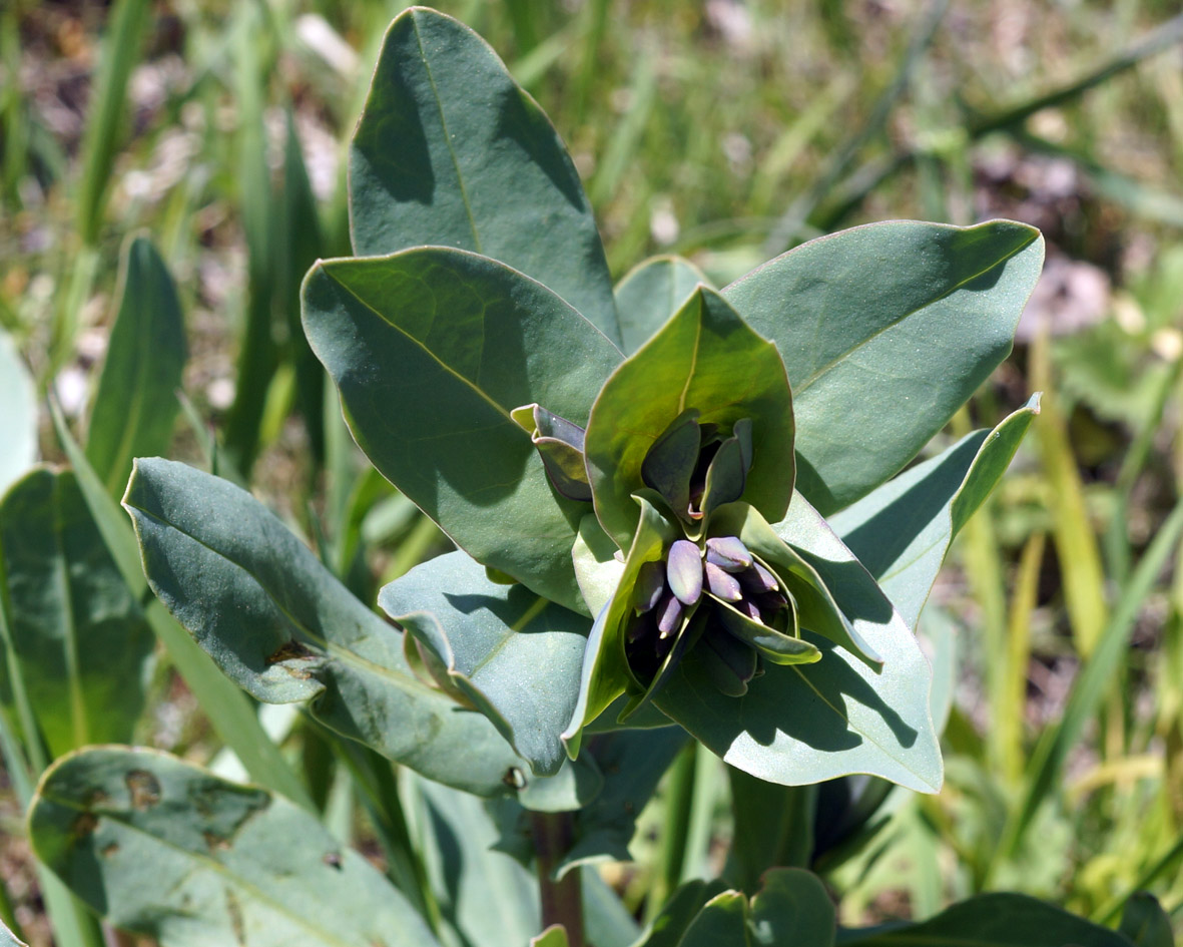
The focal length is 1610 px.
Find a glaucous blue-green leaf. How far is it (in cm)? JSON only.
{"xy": [298, 628], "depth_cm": 24.3}
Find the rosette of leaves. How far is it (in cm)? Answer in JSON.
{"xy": [652, 441], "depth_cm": 23.0}
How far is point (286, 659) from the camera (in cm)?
23.8
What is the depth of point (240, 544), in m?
0.233
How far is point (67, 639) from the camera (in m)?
0.330
